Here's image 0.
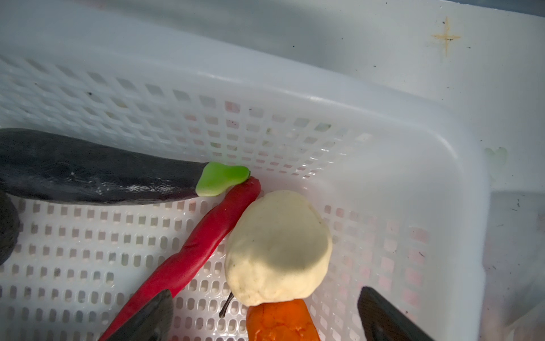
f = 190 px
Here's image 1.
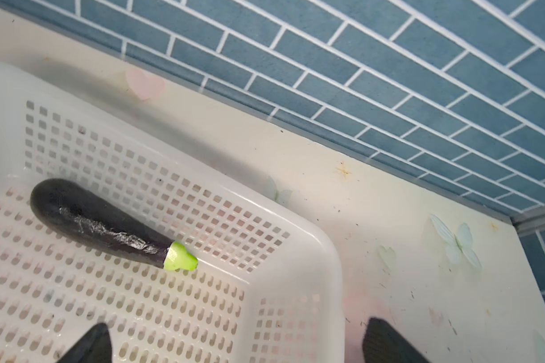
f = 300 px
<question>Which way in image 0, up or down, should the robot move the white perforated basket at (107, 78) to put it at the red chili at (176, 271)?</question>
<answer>Down.</answer>
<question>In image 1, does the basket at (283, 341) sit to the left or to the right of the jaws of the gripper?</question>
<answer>Right.</answer>
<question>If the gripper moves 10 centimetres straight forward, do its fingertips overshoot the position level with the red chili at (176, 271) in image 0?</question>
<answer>Yep.</answer>
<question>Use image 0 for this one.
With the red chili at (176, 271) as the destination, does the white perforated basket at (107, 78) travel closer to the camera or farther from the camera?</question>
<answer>Farther.</answer>
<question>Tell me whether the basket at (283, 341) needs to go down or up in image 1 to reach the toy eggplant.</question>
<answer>Up.</answer>
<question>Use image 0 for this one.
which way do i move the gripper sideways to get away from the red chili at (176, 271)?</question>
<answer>Right.</answer>
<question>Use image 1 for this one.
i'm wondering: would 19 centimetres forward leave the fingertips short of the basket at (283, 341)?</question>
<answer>Nope.</answer>
